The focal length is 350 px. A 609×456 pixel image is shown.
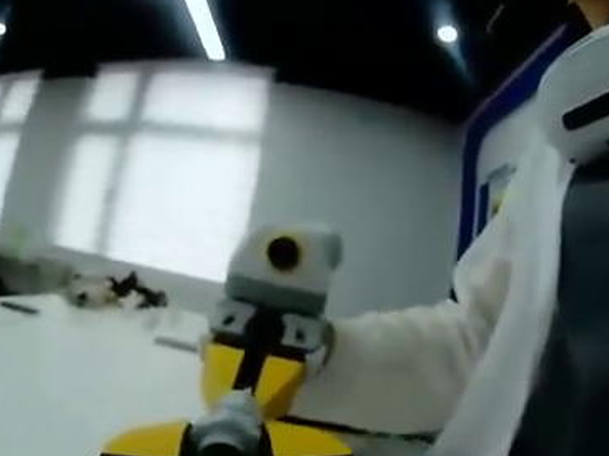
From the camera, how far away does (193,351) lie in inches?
46.61

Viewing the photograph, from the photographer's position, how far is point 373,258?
2.617m

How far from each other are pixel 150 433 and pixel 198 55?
315.3 cm

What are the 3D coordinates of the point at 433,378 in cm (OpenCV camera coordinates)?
(15.1, 15.8, 34.7)

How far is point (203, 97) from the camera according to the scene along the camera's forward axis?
2.650 m

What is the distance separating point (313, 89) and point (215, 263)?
1609 millimetres

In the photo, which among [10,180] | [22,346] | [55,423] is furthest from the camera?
[10,180]

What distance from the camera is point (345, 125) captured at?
272.8 centimetres

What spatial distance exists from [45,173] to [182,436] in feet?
10.622

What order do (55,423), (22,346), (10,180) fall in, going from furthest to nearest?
(10,180) > (22,346) > (55,423)

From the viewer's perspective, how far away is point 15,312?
948 mm

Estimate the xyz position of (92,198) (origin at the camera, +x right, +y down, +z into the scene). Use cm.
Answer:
(-167.4, -27.1, 244.7)

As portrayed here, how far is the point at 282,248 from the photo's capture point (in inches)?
10.32

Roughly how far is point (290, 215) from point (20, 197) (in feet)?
7.816

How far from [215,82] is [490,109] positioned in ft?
7.006

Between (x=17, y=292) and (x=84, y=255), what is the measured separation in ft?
2.087

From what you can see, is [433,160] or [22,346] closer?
[22,346]

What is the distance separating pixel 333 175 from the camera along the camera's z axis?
8.735 ft

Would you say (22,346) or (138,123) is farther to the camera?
(138,123)

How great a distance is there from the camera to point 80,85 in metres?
2.567

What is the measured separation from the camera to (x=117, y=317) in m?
1.396

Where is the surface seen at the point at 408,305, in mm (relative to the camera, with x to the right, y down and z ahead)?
(824, 570, 2610)
